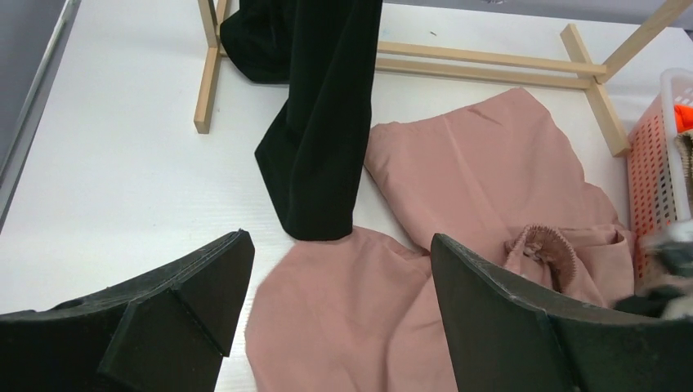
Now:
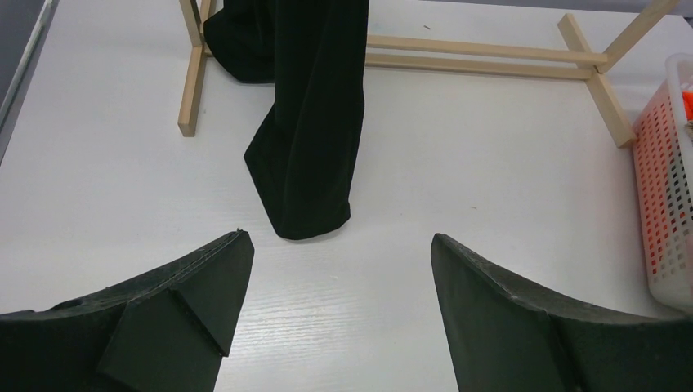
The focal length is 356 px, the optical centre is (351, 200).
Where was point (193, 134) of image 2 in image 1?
[207, 131]
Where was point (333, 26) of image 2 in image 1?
[348, 42]
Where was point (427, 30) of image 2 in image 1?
[433, 37]
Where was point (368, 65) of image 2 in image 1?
[378, 69]
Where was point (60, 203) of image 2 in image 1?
[82, 193]
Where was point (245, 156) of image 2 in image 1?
[256, 153]
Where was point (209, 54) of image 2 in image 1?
[224, 54]
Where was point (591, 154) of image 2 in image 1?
[586, 162]
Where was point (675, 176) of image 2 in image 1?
[663, 186]
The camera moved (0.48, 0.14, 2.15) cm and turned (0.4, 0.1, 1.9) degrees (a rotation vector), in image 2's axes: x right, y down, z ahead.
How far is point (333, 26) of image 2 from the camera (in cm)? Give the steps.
In image 1: (348, 42)
Lens distortion: small
With the camera's turn undone = (348, 42) rotated by (-0.4, -0.1, -1.9) degrees = (342, 45)
Parallax in y = 45 − 26 = 19 px
Pixels from centre = 45 − 200 = -155 px
Depth = (focal length × move down − pixels from centre × move ahead) ÷ parallax = (356 × 0.14 − (-155) × 2.15) ÷ 19 = (49.84 − (-333.25)) ÷ 19 = 383.09 ÷ 19 = 20.2 cm
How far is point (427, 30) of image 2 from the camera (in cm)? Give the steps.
In image 1: (433, 37)
Lens distortion: small
With the camera's turn undone = (433, 37) rotated by (-0.4, -0.1, -1.9) degrees = (427, 37)
Parallax in y = 37 − 30 = 7 px, too small to triangulate
Estimated depth ≈ 56.8 cm
